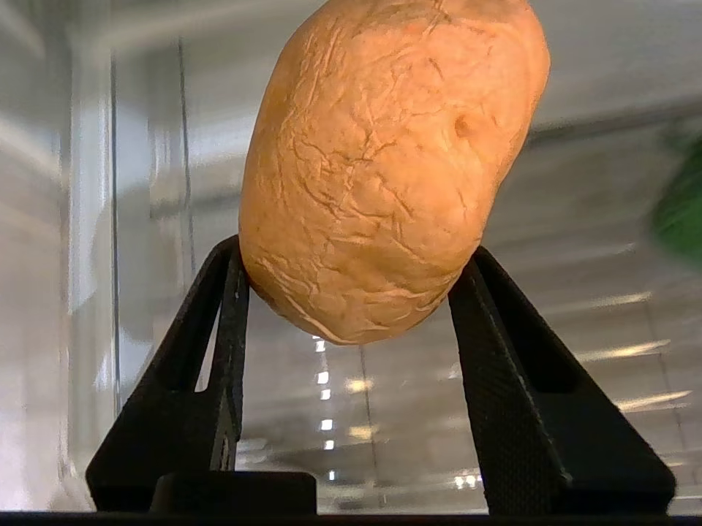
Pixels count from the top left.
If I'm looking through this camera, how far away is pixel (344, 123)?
Approximately 8.2cm.
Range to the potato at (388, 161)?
Roughly 8.0cm.
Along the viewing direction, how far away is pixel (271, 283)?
9.8cm.
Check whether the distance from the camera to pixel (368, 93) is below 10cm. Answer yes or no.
yes
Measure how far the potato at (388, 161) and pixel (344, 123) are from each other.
My estimate is 1.0cm.
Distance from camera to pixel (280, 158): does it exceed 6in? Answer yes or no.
no
